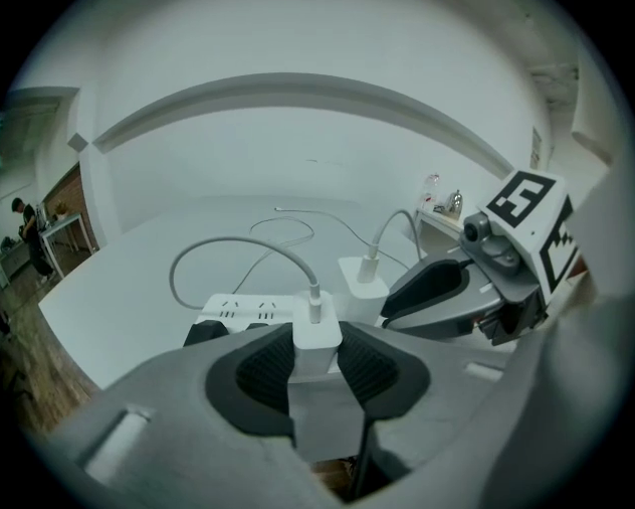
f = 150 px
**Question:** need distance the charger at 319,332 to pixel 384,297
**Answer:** Straight line: 5.5 cm.

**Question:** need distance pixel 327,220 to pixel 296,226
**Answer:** Straight line: 12.9 cm.

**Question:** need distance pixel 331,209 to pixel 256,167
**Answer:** Straight line: 63.7 cm.

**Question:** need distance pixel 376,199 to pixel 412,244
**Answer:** Straight line: 74.0 cm.

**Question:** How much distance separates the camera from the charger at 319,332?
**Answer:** Somewhere near 9.3 cm.

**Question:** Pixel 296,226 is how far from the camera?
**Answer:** Roughly 46.0 cm.

